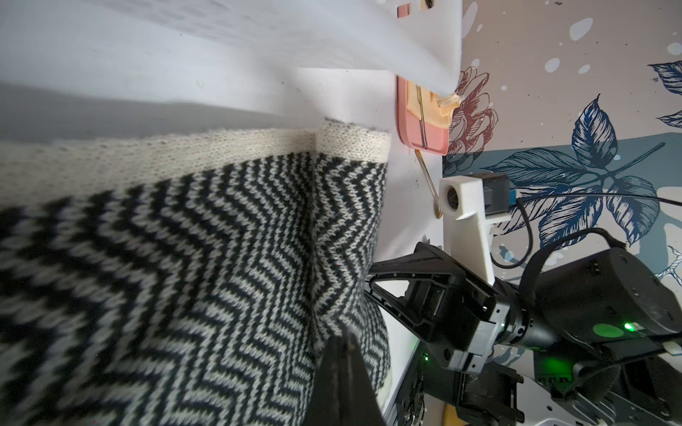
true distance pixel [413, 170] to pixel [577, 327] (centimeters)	26.8
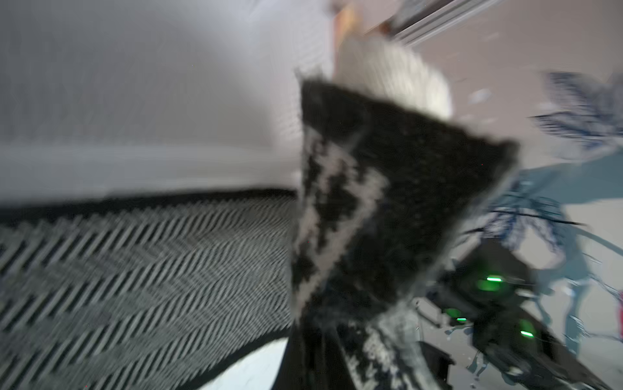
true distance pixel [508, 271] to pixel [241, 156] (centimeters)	36.3
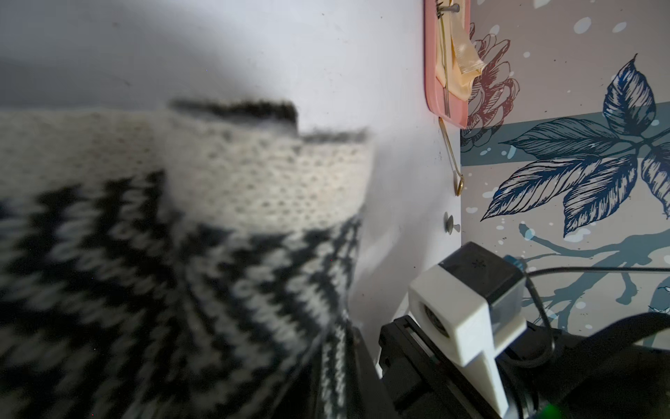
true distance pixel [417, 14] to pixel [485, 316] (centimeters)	30.9
